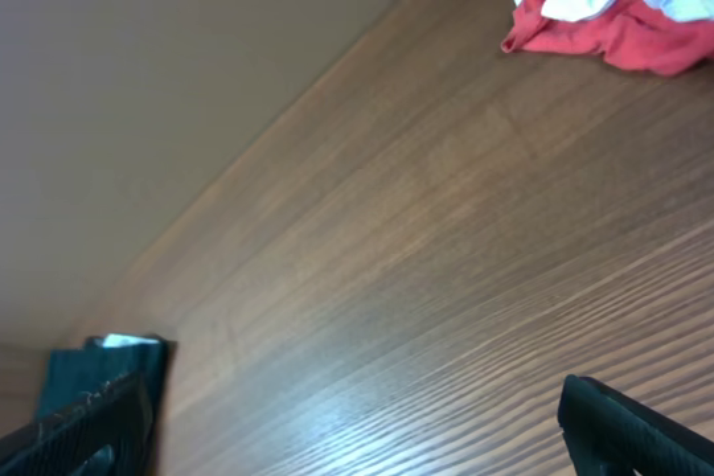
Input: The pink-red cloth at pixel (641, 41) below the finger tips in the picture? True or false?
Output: false
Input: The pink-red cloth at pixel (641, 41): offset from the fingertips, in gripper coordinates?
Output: right 23.0 cm, up 7.2 cm and forward 32.0 cm
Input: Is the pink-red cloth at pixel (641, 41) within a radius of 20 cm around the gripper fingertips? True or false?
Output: false
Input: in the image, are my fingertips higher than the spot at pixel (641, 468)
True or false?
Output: true
